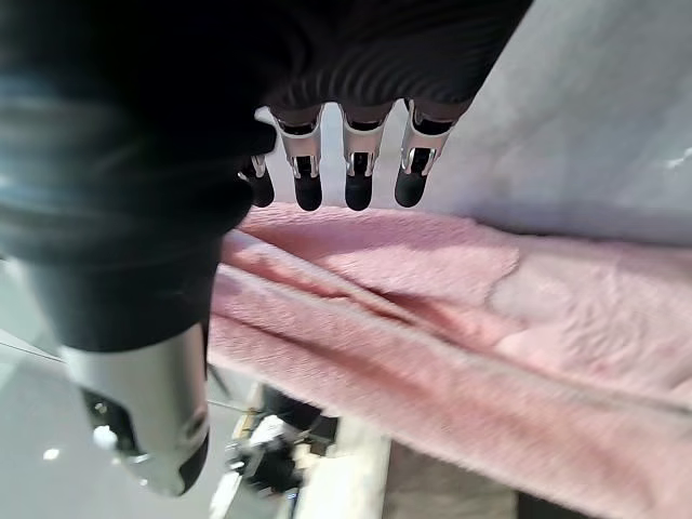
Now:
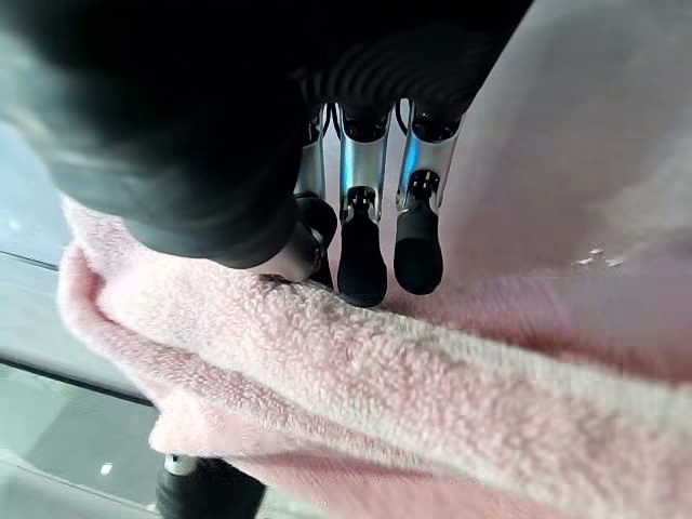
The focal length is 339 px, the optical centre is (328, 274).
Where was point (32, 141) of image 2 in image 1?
moved
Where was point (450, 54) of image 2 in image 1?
on the gripper
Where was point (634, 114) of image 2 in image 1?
out of view
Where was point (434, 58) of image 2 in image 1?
on the gripper
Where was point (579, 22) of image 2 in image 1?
out of view
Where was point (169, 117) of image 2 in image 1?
on the gripper
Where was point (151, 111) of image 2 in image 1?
on the gripper
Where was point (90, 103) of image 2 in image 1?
on the gripper
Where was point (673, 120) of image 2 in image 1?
out of view
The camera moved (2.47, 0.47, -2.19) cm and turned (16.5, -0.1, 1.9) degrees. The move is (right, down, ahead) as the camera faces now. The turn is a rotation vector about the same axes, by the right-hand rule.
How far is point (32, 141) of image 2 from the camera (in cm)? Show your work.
Same point in image 1: it moved, so can't triangulate
Depth: about 4.5 cm
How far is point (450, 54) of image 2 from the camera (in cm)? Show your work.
Same point in image 1: it moves with the camera, so can't triangulate
Depth: about 7.1 cm
